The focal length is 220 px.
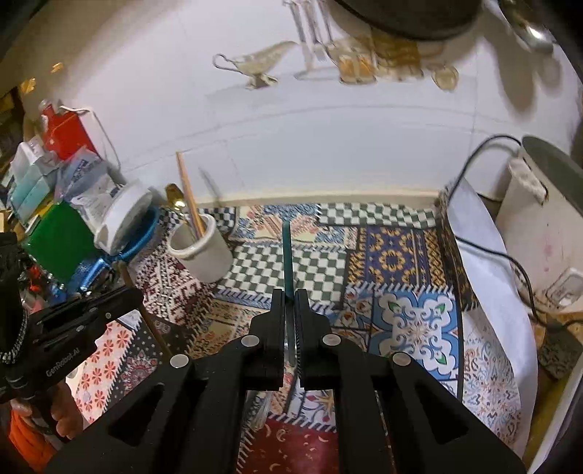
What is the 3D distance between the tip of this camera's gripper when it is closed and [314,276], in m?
0.221

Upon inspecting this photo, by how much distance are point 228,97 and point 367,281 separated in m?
0.368

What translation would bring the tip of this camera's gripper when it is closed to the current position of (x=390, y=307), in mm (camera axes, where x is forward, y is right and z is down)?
(149, 146, 55)

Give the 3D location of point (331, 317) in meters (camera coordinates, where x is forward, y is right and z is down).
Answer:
(0.295, 0.064, 0.106)

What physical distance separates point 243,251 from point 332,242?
0.537ft

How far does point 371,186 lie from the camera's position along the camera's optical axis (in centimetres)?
38.6

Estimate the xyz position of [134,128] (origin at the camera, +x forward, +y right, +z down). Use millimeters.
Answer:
(375, -339, -253)

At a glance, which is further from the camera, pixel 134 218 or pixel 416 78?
pixel 134 218

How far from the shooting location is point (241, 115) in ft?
1.092

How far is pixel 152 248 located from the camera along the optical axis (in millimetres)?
493

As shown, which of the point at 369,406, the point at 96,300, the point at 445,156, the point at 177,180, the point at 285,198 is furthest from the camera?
the point at 177,180

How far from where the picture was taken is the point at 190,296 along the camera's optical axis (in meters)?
0.374

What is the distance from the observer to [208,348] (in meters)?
0.300

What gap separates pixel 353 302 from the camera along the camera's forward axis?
0.976 feet

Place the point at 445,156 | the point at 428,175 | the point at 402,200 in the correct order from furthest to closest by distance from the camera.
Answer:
the point at 402,200 > the point at 428,175 > the point at 445,156

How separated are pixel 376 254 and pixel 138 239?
0.517 metres

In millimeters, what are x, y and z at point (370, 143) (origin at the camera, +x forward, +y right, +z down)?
(323, 140, -159)

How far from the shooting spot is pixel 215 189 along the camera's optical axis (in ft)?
1.561

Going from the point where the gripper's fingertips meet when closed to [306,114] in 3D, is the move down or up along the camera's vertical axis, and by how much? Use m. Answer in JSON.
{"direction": "up", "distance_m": 0.235}

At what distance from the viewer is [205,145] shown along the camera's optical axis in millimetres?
392

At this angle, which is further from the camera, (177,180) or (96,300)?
(177,180)

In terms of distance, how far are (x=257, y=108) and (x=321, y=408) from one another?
0.440 m

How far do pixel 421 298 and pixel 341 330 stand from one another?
12.6cm

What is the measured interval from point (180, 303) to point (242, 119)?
344 millimetres

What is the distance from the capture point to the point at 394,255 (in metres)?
0.334

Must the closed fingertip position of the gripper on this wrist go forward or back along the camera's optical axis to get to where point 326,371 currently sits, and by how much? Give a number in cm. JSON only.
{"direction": "back", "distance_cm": 6.6}

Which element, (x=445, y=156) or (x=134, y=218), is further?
(x=134, y=218)
